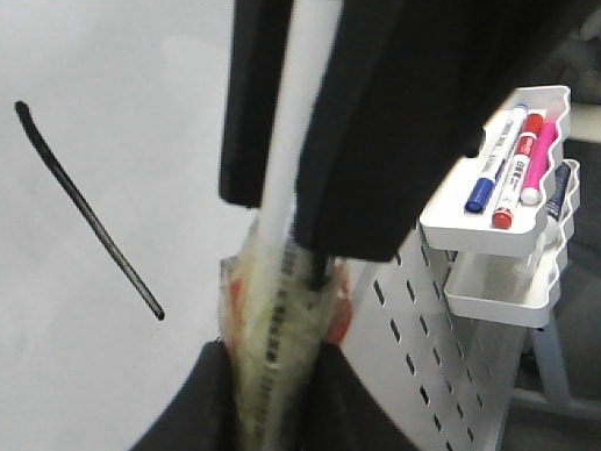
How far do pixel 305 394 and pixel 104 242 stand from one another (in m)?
0.129

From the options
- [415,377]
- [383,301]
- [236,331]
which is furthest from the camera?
[415,377]

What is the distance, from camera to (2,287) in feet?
0.579

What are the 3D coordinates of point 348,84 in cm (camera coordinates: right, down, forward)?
(0.7, -2.0, 8.1)

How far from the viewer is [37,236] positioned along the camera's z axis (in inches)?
7.33

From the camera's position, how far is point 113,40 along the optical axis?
0.211 m

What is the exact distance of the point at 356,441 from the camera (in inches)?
3.14

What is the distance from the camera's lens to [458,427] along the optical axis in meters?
0.558

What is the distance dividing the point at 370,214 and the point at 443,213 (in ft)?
1.313

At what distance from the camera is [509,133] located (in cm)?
53.0

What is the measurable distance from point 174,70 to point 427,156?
173 millimetres

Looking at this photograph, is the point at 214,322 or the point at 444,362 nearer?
the point at 214,322

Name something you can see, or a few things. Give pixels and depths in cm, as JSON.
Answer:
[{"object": "white pen holder", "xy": [486, 238], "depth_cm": 44.8}, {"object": "stroke", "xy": [85, 212], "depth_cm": 20.1}]

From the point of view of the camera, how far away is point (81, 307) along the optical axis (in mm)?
201

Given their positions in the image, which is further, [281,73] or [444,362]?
[444,362]

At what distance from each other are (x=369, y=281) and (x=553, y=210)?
0.215 m

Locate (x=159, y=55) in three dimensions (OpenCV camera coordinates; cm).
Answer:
(-5.7, -6.9, 23.1)

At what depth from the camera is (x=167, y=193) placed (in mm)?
235
